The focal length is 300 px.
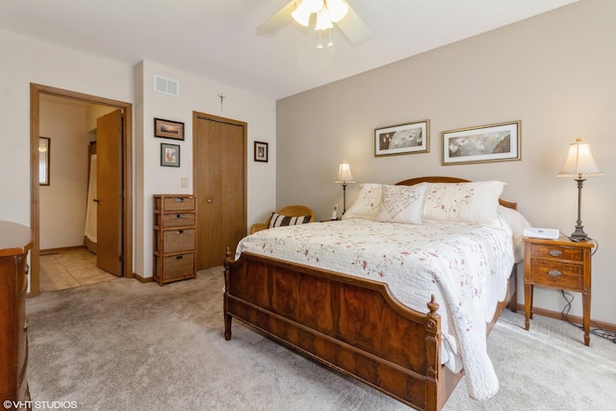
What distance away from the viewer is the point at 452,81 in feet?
10.1

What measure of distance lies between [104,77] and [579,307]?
17.4ft

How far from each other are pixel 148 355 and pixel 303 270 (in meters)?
1.25

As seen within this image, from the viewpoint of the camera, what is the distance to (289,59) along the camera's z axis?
3.40m

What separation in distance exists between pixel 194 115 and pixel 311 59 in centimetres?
171

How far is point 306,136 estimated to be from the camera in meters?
4.50

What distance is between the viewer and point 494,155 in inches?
112

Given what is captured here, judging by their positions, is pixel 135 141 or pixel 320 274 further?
pixel 135 141

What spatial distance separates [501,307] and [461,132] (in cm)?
173

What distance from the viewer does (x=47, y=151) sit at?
5129 millimetres

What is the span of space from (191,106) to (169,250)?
6.20 ft

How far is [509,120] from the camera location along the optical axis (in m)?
2.75

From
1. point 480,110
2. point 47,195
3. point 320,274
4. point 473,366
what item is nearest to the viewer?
point 473,366

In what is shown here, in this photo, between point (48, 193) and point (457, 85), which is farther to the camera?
point (48, 193)

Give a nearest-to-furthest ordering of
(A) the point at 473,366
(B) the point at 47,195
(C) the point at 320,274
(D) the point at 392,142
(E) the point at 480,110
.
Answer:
(A) the point at 473,366 → (C) the point at 320,274 → (E) the point at 480,110 → (D) the point at 392,142 → (B) the point at 47,195

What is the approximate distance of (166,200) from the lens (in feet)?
11.2

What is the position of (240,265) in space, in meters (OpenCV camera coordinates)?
(-0.49, 0.43, 2.12)

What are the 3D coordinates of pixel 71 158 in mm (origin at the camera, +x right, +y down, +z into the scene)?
(-4322, -863, 5402)

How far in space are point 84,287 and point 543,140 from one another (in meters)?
4.92

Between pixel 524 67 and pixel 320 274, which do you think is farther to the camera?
pixel 524 67

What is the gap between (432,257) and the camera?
4.35 feet

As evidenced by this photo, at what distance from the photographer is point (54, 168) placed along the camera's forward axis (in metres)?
5.23

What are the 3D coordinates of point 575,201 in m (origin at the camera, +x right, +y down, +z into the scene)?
(2.22, -0.03, 2.45)
